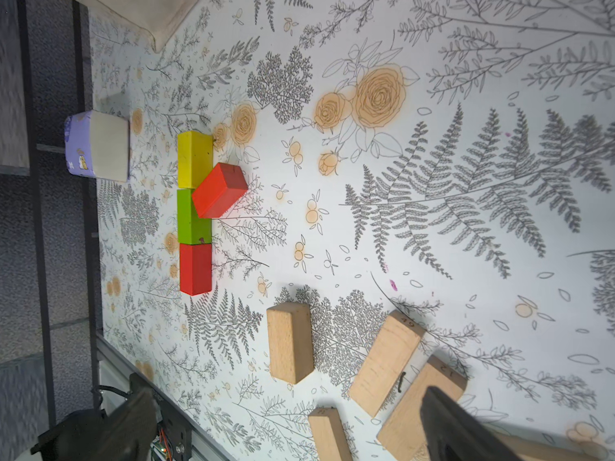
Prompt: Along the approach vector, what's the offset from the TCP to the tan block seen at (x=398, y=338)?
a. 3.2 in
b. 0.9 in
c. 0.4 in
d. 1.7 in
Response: a

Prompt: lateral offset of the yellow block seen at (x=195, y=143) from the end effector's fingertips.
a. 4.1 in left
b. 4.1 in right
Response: a

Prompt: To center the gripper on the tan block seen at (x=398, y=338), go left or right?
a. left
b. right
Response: b

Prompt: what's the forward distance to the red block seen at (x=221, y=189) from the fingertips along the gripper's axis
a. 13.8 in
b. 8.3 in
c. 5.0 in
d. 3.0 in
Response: b

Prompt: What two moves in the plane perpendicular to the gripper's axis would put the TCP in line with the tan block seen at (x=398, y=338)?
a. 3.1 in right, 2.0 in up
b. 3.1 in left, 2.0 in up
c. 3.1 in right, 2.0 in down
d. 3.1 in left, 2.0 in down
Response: c

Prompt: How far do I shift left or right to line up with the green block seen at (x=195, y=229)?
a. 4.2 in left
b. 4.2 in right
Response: a

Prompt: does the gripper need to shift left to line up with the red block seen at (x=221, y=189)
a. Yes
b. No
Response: a

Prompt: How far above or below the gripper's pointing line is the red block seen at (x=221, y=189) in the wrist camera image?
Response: 0.5 in up

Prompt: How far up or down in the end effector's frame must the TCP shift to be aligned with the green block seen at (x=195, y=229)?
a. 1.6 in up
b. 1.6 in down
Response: b

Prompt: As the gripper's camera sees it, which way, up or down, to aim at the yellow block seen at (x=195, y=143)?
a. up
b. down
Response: a

